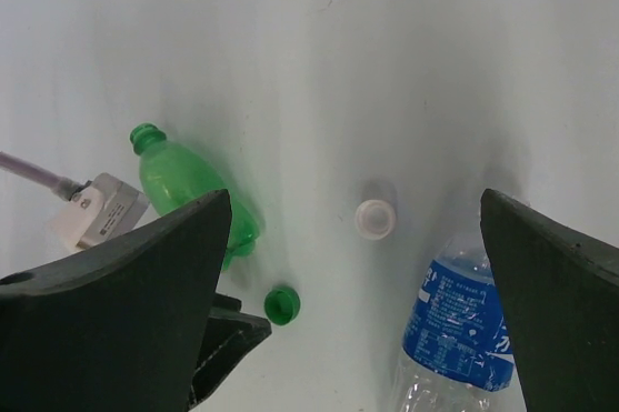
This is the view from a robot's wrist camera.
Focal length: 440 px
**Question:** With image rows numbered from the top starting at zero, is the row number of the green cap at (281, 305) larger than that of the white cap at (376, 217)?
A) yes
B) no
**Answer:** A)

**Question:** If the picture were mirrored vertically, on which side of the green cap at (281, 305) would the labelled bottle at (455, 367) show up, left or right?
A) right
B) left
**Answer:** A)

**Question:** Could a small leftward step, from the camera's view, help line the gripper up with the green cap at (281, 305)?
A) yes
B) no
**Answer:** A)

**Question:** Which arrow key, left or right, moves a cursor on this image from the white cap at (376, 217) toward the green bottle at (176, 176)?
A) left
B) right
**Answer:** A)

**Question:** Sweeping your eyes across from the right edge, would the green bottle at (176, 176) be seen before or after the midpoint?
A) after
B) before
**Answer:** A)

